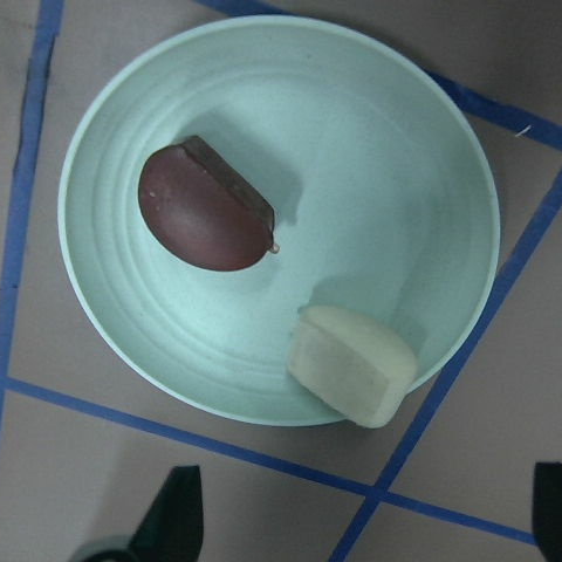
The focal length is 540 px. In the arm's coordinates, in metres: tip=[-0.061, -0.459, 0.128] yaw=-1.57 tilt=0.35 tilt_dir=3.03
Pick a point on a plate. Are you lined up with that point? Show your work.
Plate: at (369, 166)
Going straight down, the gripper lands at: (355, 283)
Gap right in the image ~ 0.006 m
Gap up in the image ~ 0.060 m
Image right, in the arm's axes = (cos(yaw), sin(yaw)) = (cos(-1.57), sin(-1.57)) = (0.001, -1.000)
Image up, in the arm's axes = (-sin(yaw), cos(yaw)) = (1.000, 0.001)
Move = gap right * image right + gap up * image up = 0.006 * (0.001, -1.000) + 0.060 * (1.000, 0.001) = (0.060, -0.006) m
Goal = tip + move = (-0.061, -0.459) + (0.060, -0.006) = (-0.001, -0.465) m
Length of the move = sqrt(0.060**2 + (-0.006)**2) = 0.060 m
Lined up (within 0.02 m)? 0.060 >= 0.02, so no
